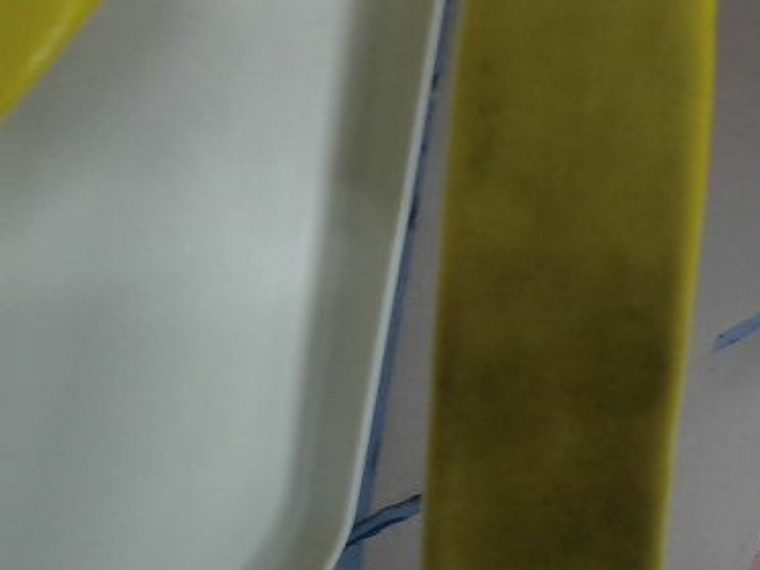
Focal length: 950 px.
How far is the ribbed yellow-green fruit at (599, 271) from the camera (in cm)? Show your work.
True span ≈ 2.8 cm
Opposite edges: (442, 260), (693, 278)
Apparent span = √((693 − 442)² + (278 − 260)²) = 252 px
Depth = focal length × true span / apparent span = 950 × 2.8 / 252 = 10.6 cm
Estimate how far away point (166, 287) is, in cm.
18.0
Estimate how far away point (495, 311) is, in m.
0.10
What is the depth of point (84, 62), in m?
0.15
